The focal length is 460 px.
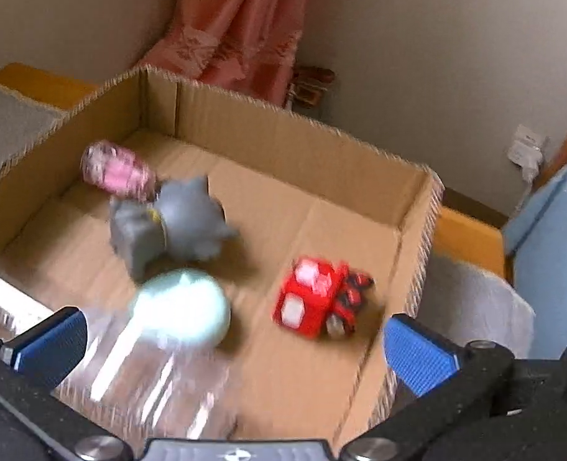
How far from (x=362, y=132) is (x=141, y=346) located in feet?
3.65

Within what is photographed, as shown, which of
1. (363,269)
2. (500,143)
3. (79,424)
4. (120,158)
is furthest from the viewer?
(500,143)

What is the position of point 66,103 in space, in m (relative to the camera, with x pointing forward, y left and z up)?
(0.405, 0.211, 0.124)

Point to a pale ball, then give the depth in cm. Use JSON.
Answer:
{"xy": [184, 303], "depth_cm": 24.6}

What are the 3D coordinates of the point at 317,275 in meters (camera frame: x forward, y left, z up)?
(0.278, -0.020, -0.027)

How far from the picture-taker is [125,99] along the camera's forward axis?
344mm

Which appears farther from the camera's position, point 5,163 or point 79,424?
point 5,163

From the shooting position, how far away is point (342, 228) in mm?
358

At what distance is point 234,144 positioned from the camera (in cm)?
36.9

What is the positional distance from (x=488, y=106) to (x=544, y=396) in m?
1.14

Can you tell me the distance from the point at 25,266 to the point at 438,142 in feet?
3.64

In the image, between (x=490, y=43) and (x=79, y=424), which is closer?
(x=79, y=424)

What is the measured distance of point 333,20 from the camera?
3.413 feet

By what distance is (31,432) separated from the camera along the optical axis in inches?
2.32

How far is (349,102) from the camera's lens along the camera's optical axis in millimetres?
1185

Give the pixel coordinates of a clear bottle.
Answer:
(153,378)

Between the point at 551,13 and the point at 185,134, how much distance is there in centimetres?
92.6

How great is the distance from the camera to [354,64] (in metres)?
1.10

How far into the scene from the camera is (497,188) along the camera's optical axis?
3.911 feet
